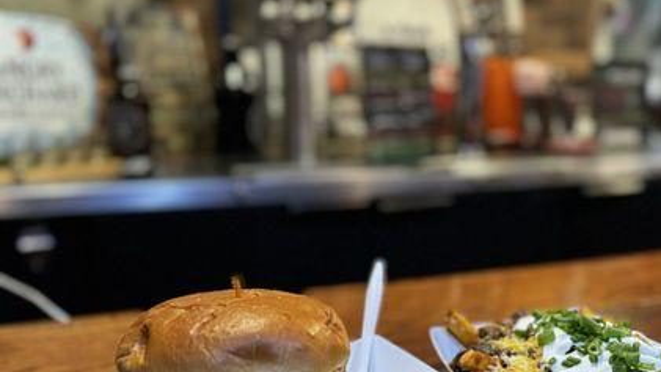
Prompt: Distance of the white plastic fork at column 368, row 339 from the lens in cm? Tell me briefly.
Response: It's 71.0 cm away.

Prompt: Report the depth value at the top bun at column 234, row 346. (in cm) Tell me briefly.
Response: That's 56.1 cm.

